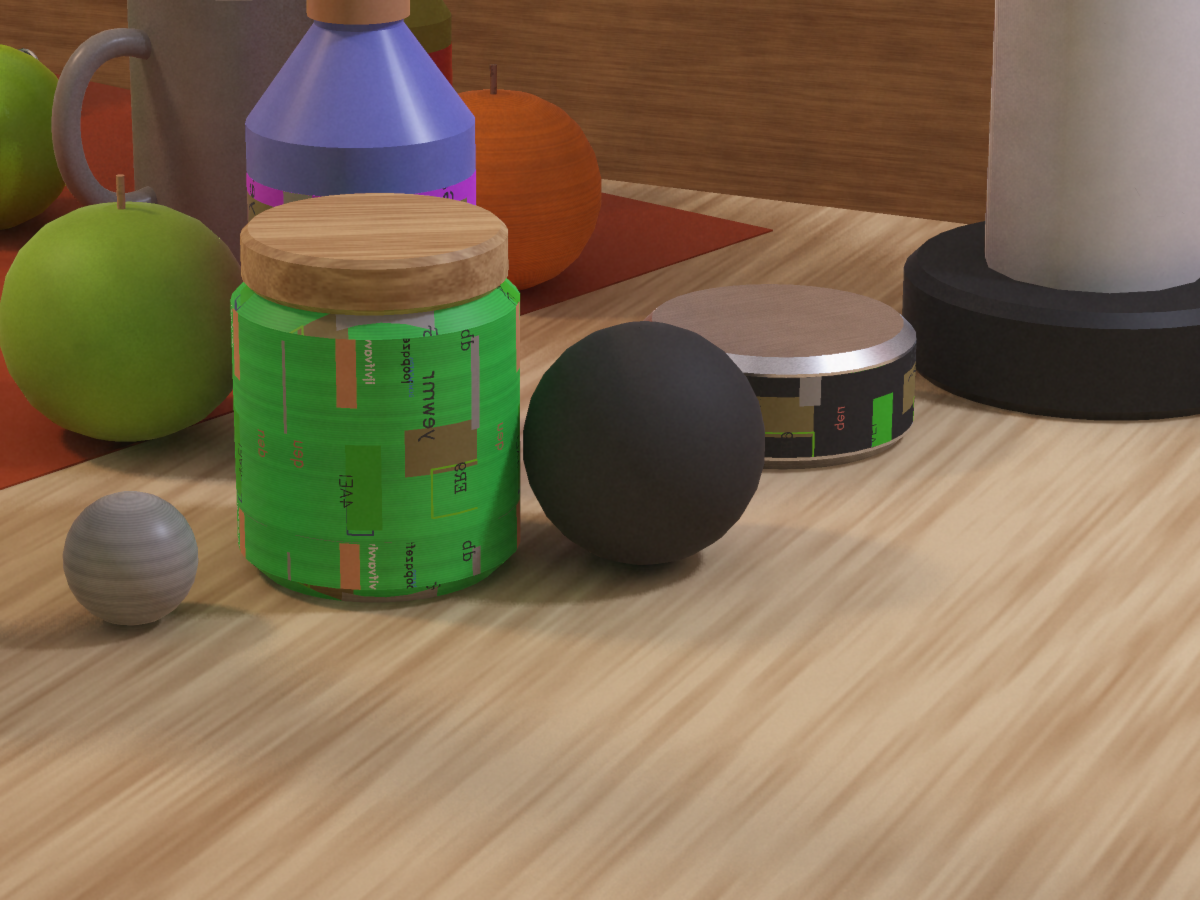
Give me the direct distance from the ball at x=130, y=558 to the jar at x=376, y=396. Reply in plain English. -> Straight line: 7.6 cm.
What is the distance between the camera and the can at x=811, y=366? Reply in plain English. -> 99.9 cm from the camera.
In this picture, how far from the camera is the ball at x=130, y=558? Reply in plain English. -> Its depth is about 87.1 cm.
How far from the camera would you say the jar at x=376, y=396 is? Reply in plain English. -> I'd say 88.3 cm.
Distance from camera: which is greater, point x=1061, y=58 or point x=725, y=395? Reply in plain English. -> Point x=1061, y=58 is further away.
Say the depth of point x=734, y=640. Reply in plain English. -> Maybe 88.4 cm.
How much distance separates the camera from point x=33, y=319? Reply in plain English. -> Estimated at 99.7 cm.
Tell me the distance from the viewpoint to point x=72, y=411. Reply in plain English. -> Looks like 100.5 cm.
